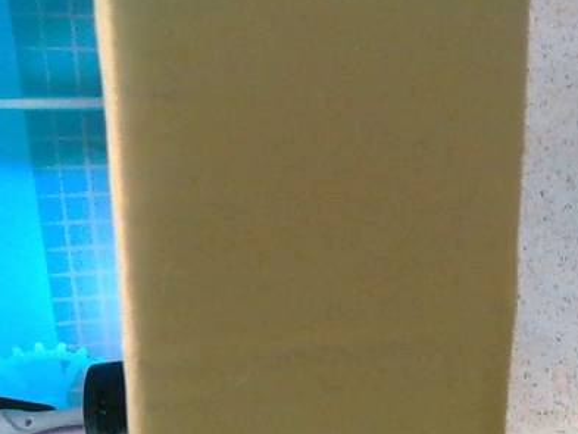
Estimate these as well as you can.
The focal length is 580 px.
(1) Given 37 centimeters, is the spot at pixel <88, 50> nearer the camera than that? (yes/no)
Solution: no
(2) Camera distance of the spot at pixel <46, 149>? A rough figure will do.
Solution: Close to 74 centimeters.
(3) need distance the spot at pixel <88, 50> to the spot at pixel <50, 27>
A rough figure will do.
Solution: Just about 5 centimeters.
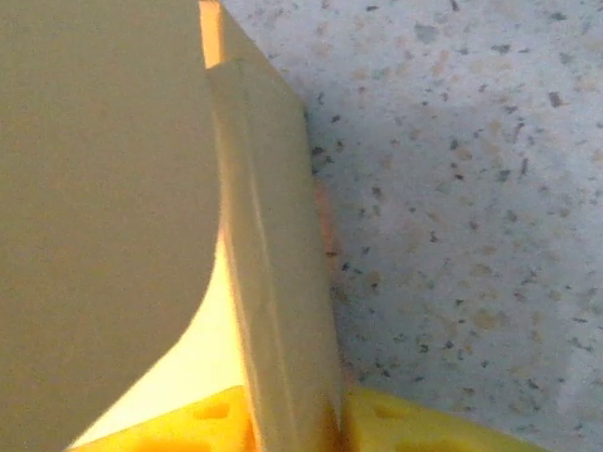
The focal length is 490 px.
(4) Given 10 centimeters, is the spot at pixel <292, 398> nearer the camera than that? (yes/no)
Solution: yes
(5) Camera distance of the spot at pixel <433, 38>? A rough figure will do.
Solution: Close to 10 centimeters.
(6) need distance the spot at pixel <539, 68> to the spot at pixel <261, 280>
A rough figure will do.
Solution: Just about 7 centimeters.
